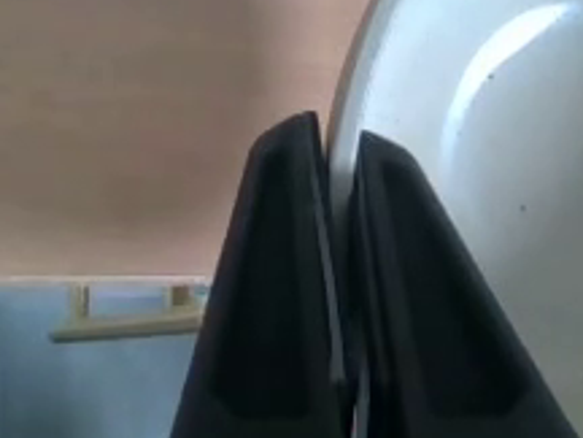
Query: I'm trying to figure out if pixel x=554, y=120 or pixel x=314, y=68 is closer to the camera. Which?
Result: pixel x=554, y=120
Query: What's the 3D distance pixel x=554, y=120 to pixel x=314, y=68 (meters)?
Result: 0.094 metres
Query: closer to camera: pixel x=85, y=228 or pixel x=171, y=369?
Result: pixel x=85, y=228
Query: How far from the camera would you say pixel x=203, y=139 is (meters)?
Result: 0.215 metres
Query: Distance from pixel x=182, y=33 to pixel x=58, y=33 (meters)?
Result: 0.033 metres
Query: Pixel x=182, y=33: less than 0.3 metres from camera? (yes/no)
Result: yes
Query: I'm wondering how far pixel x=171, y=369 is from pixel x=85, y=228. Answer in meters.
Result: 0.886 metres
